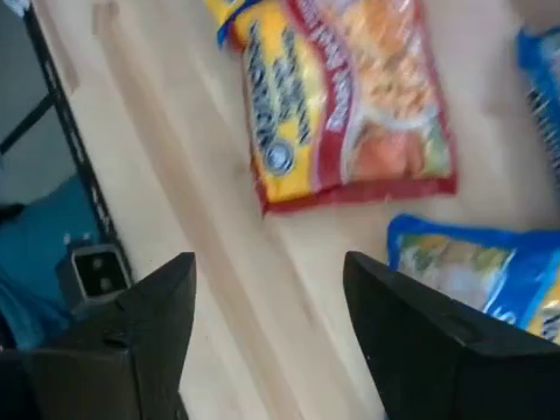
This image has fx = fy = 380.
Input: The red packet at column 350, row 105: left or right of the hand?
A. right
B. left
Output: A
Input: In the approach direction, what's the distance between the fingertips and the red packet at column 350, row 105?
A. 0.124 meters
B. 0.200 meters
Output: A
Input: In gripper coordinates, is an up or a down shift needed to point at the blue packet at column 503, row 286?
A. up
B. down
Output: B
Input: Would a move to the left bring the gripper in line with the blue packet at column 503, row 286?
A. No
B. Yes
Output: A
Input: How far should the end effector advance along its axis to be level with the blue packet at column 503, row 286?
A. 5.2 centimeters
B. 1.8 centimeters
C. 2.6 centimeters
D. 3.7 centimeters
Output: A
